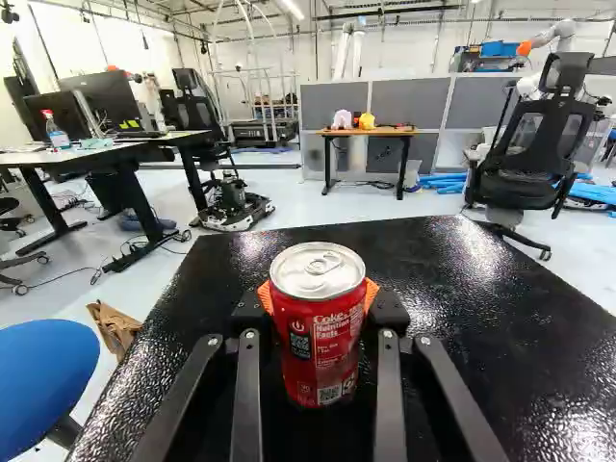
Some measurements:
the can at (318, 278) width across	50 millimeters
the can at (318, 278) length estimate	112 millimeters
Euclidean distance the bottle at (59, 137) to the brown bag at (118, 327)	1480 millimeters
